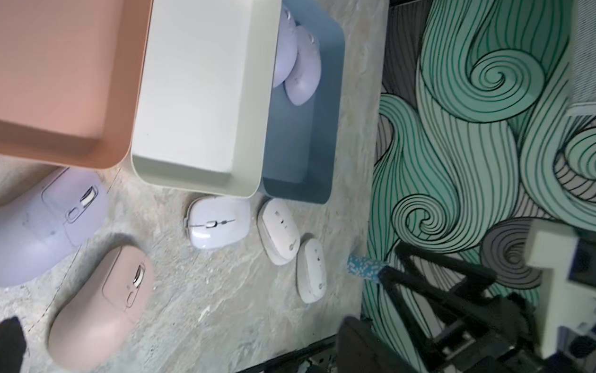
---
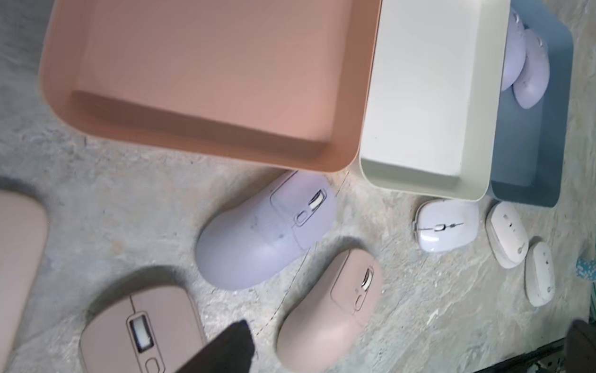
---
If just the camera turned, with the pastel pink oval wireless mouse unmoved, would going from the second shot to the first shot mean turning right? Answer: Yes
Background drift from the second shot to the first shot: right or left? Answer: Left
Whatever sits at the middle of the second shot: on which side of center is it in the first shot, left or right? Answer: Left
